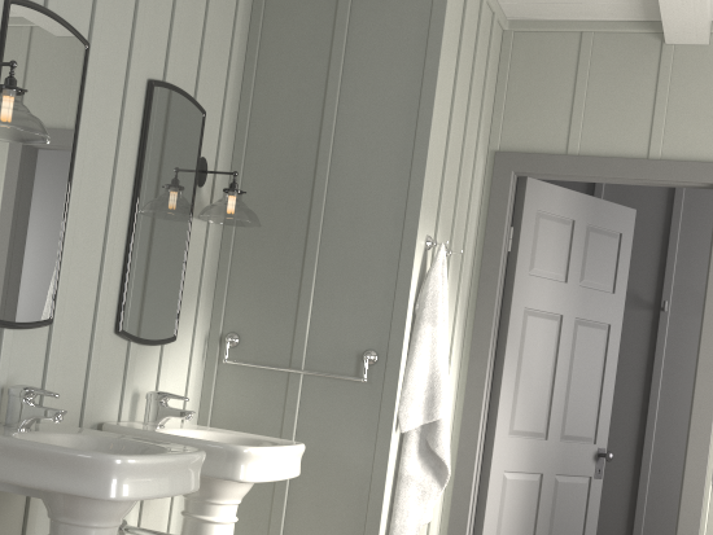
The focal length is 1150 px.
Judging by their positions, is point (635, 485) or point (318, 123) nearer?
point (318, 123)

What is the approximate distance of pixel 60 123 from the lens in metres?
3.21

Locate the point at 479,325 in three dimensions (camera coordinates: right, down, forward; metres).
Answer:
(0.53, 0.26, 5.06)

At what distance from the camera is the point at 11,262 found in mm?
3033

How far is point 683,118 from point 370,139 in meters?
1.48

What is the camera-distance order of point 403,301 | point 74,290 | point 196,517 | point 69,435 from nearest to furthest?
point 69,435, point 74,290, point 196,517, point 403,301

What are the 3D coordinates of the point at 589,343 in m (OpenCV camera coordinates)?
(1.08, 0.36, 5.47)

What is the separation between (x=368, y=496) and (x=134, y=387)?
0.94m

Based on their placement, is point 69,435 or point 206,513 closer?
point 69,435

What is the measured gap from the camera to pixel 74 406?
3.44m

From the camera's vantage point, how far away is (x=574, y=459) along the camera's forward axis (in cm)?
542

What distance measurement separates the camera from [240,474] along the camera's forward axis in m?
3.41

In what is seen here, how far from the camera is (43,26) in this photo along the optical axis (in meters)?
3.09

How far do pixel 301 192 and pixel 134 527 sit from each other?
138 centimetres

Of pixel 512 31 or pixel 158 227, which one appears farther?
pixel 512 31

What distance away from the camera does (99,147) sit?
3.45 metres

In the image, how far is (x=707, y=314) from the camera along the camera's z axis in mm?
4798

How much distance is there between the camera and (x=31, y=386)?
3017mm

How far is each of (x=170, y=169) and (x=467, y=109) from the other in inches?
54.6

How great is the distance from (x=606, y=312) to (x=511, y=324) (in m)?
0.67

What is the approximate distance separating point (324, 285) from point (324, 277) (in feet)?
0.09

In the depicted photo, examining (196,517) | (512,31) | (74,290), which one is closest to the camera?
(74,290)

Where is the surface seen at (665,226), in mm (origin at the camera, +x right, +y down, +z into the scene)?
(1600, -210, 6191)
